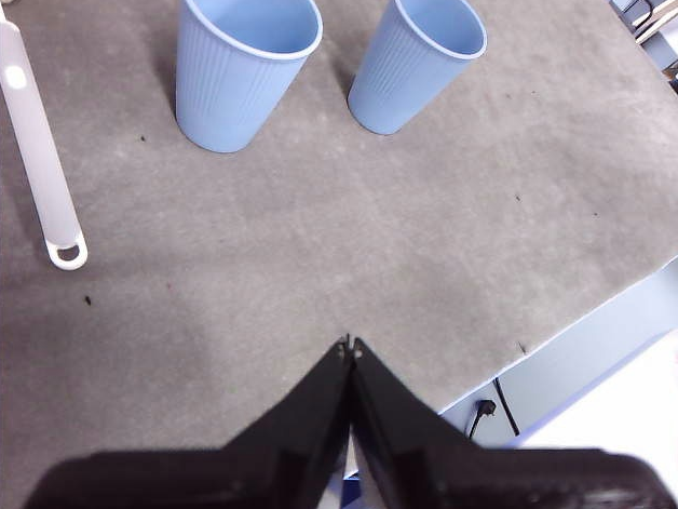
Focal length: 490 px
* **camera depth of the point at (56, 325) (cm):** 26.4
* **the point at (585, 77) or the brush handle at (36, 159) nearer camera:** brush handle at (36, 159)
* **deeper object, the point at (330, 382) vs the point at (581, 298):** point at (581, 298)
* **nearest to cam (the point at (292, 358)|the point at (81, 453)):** point at (81, 453)
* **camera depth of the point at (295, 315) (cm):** 32.7
